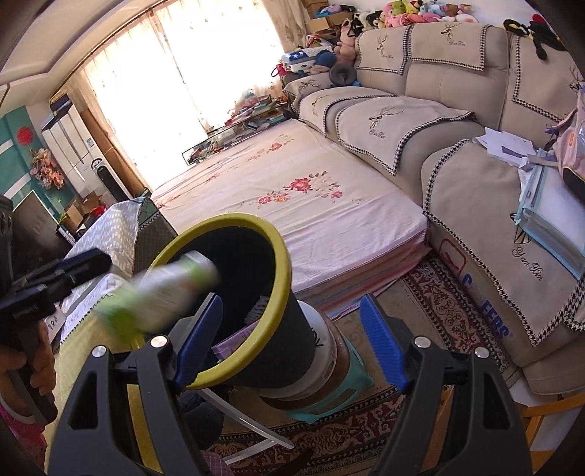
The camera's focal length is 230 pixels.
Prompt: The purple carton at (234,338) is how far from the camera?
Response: I'd say 0.347 metres.

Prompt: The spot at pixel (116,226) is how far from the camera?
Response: I'd say 0.363 metres.

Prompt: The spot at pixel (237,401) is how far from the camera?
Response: I'd say 0.719 metres.

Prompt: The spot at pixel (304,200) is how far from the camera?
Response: I'd say 1.110 metres.

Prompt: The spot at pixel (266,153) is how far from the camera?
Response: I'd say 1.714 metres.

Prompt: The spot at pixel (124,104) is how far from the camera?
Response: I'd say 1.812 metres.

